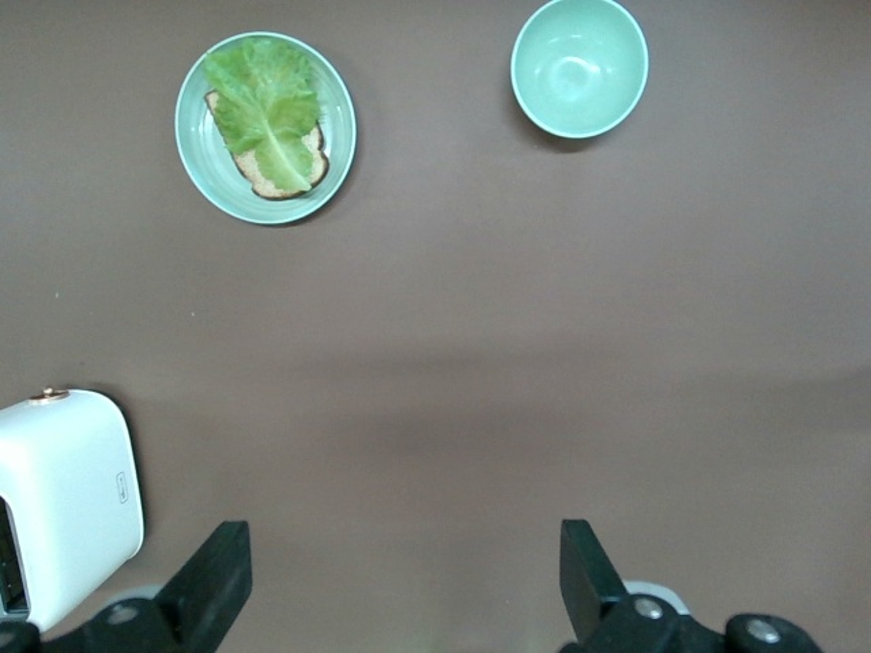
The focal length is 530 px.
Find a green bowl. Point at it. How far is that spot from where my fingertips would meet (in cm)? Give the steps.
Where the fingertips would meet: at (406, 531), depth ≈ 16.4 cm
Green bowl: at (577, 67), depth ≈ 55.4 cm
Ahead = object depth − fingertip depth = 55.4 − 16.4 = 39.0 cm
Right of the fingertips ≈ 15.6 cm
Down from the fingertips ≈ -34.2 cm
Straight-line distance = √(ahead² + right² + down²) = √(39.0² + 15.6² + (-34.2)²) = 54.2 cm
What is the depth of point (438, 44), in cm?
56.9
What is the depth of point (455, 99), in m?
0.578
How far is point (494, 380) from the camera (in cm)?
63.2
